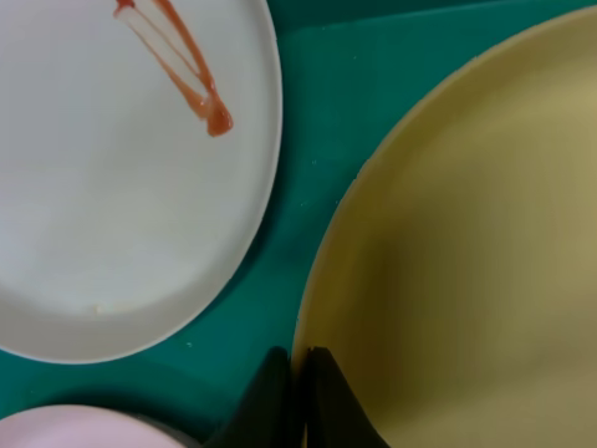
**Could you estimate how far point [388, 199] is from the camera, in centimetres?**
Roughly 10.6 cm

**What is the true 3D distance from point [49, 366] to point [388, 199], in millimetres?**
Roughly 172 mm

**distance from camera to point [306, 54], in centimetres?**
Roughly 15.0 cm

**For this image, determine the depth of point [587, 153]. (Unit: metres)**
Roughly 0.114 m

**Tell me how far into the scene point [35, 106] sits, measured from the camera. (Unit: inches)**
Roughly 6.9 in

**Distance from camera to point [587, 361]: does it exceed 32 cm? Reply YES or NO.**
NO

